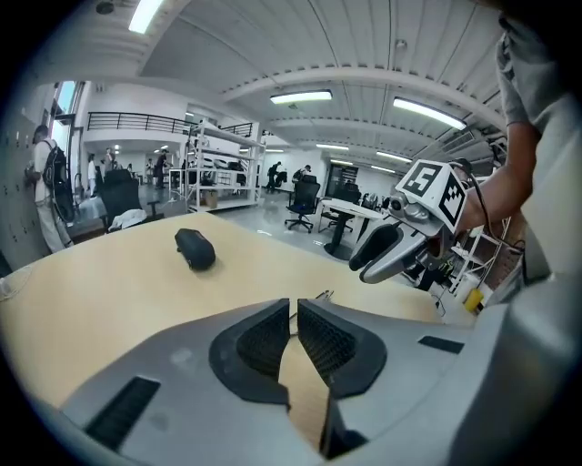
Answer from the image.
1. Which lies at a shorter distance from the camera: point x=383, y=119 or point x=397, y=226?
Point x=397, y=226.
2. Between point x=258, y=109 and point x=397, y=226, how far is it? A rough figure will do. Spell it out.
Four hundred twenty-three centimetres.
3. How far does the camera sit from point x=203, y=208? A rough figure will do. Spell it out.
Two hundred fifty centimetres.
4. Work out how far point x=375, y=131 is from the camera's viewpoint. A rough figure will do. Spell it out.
Two hundred seventy-two centimetres.
